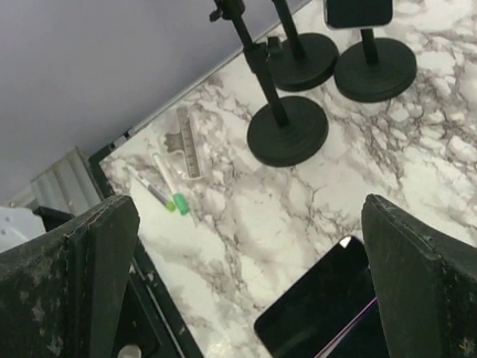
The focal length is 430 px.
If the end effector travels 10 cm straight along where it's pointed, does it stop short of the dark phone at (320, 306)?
no

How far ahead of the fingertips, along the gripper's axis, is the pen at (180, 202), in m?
Ignoring sideways offset, the pen at (180, 202) is ahead of the fingertips along the gripper's axis by 0.241 m.

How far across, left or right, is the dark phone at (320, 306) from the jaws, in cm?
Lining my fingers up with the dark phone at (320, 306) takes a sideways move of 6.4 cm to the right.

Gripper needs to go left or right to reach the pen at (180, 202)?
To reach the pen at (180, 202), the hand has to go left.

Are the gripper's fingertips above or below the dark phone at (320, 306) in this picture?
In the picture, the gripper's fingertips are above the dark phone at (320, 306).

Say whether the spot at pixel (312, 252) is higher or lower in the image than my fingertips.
The spot at pixel (312, 252) is lower in the image.

